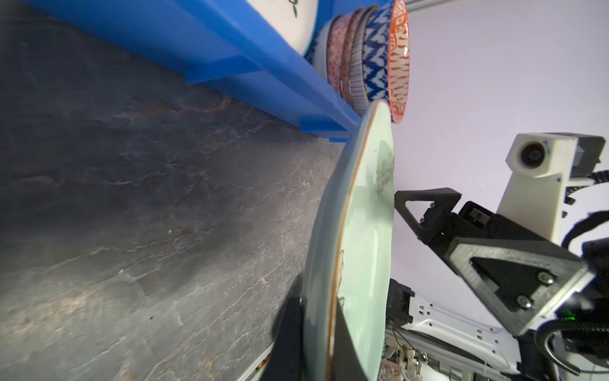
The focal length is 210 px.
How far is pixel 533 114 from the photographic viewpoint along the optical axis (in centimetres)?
57.6

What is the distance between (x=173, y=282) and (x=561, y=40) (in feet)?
3.065

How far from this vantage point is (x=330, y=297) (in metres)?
0.069

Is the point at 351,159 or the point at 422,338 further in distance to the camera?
the point at 422,338

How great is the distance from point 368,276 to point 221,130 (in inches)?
6.56

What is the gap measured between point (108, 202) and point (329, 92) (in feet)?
0.491

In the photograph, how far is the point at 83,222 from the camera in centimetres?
11.7

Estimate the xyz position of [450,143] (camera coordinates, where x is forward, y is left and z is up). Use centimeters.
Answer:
(65.7, -43.5, 12.6)

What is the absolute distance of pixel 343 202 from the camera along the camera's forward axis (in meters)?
0.078

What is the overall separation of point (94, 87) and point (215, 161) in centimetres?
8.4

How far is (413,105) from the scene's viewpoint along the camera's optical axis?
27.15 inches

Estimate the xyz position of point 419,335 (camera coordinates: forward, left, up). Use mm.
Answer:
(491, -254, -317)

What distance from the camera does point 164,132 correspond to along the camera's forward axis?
149 millimetres

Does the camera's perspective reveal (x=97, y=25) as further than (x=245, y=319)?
No

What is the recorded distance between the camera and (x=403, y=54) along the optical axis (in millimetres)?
277

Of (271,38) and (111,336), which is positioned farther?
(111,336)

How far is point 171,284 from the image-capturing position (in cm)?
16.1
